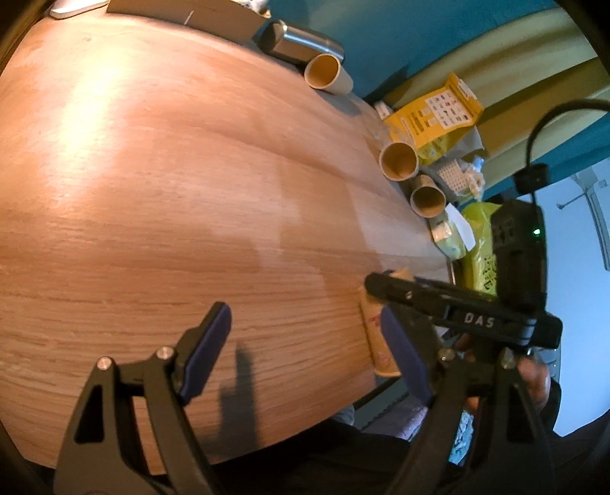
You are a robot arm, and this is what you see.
- The spot at (105, 256) and the spot at (433, 221): which of them is farther from the lens?
[A] the spot at (433, 221) [B] the spot at (105, 256)
- A
- The spot at (431, 248) and the spot at (168, 344): which of them is farther from the lens?
[A] the spot at (431, 248) [B] the spot at (168, 344)
- A
- The spot at (278, 348) and the spot at (463, 160): which of them is farther from the lens?
[A] the spot at (463, 160) [B] the spot at (278, 348)
- A
- how far away is the spot at (431, 248) from the spot at (198, 296)
[A] 457mm [B] 246mm [C] 132mm [D] 71mm
- A
- Straight-line distance, the spot at (463, 160) to the spot at (433, 221)?
[A] 1164mm [B] 705mm [C] 427mm [D] 259mm
- D
- Report the depth value at the spot at (198, 296).
[A] 128mm [B] 89mm
- A
